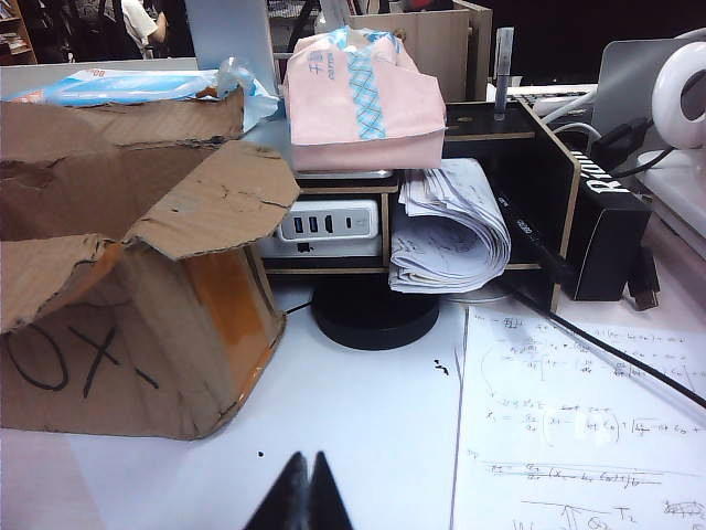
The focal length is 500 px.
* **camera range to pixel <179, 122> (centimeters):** 32.8
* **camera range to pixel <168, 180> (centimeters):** 32.1
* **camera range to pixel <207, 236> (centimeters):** 22.6
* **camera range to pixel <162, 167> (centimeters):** 31.8
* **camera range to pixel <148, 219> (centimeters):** 22.7
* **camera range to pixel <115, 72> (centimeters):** 45.3
